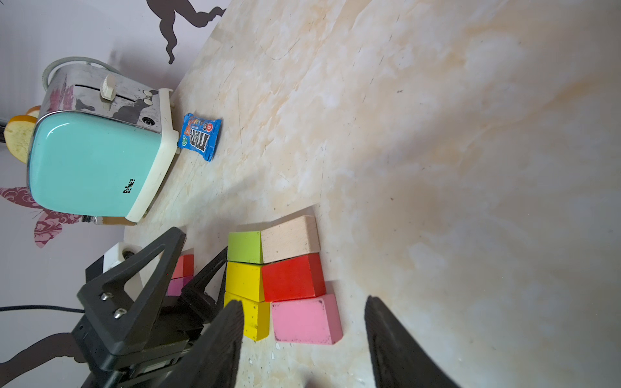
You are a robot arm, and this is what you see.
- In the actual world, pixel 498,21 is how far from pixel 76,72 (cm)?
- 58.6 cm
- distance camera pixel 76,72
[cm]
- 38.5 cm
- Tell me whether pixel 498,21 is closer to the camera than pixel 51,279.
- yes
- distance from camera to pixel 475,282 (cm)?
- 11.9 cm
